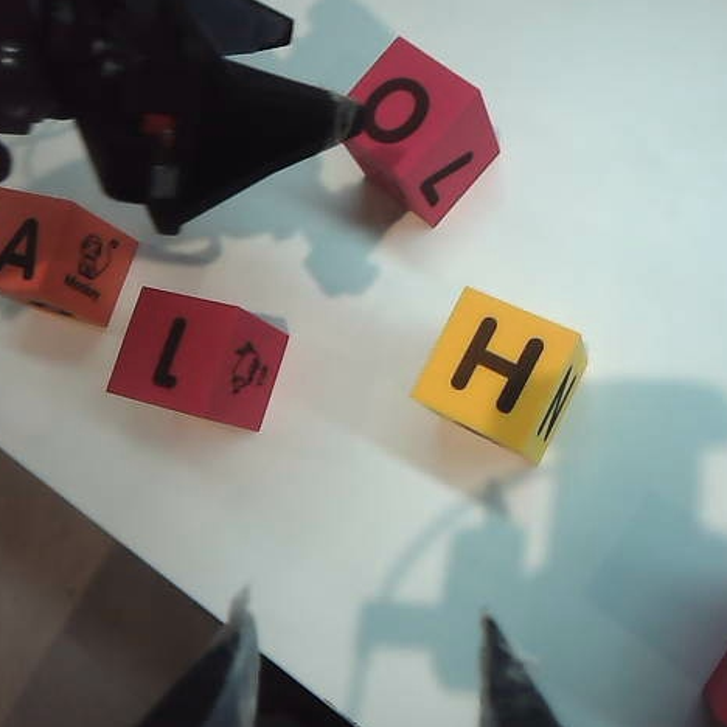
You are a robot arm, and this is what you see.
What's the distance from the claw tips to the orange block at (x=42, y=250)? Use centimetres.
About 31.5 centimetres
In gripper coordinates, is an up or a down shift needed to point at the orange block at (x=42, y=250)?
Down
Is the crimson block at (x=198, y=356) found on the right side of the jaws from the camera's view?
No
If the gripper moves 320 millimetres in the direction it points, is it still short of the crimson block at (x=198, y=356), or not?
No
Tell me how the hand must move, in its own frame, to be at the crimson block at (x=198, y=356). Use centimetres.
Left by 9.6 centimetres / down by 7.6 centimetres / forward by 19.5 centimetres
